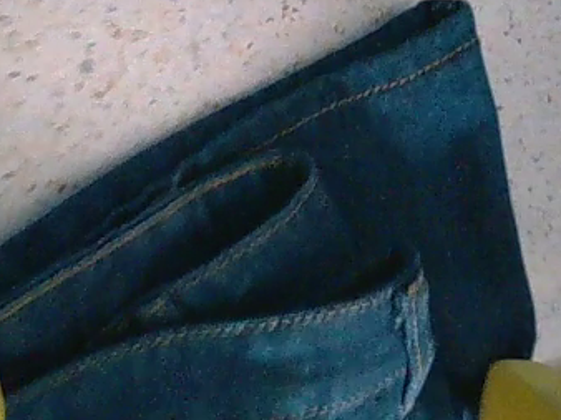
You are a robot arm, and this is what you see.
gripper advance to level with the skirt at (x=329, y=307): 0.081 metres
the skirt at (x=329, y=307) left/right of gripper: Right
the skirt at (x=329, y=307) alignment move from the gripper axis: Right 0.027 metres / down 0.052 metres
